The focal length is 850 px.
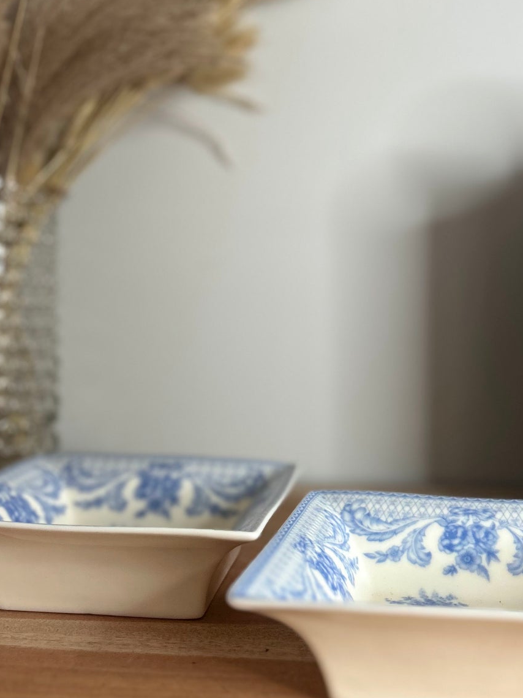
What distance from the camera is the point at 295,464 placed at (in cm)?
60

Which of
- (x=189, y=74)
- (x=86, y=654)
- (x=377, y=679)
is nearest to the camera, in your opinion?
(x=377, y=679)

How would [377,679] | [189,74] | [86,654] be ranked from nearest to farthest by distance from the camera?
[377,679], [86,654], [189,74]

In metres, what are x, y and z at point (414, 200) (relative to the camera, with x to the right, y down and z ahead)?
(0.14, -0.14, 0.77)

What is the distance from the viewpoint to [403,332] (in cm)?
78

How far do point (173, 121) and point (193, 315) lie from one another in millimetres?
183

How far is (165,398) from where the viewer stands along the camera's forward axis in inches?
32.5

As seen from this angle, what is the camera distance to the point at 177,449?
2.72 feet

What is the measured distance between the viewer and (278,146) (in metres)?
0.79

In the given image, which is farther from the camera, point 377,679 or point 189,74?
point 189,74

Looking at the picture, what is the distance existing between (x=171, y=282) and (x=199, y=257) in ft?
0.12

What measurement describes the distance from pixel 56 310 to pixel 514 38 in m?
0.49

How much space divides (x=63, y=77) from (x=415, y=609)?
0.52 m

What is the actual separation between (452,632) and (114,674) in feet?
0.57

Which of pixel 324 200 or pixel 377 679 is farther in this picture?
pixel 324 200

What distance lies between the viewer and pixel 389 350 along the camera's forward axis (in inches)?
31.0

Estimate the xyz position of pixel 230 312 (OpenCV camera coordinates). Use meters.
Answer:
(-0.03, -0.03, 0.81)

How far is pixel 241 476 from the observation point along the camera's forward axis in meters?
0.62

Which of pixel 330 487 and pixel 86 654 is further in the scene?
pixel 330 487

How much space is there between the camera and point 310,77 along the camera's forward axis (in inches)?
30.4

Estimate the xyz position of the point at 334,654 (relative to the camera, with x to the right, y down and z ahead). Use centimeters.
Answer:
(3, 13, 38)

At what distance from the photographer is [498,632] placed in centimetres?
35

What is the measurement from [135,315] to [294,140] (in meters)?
0.22
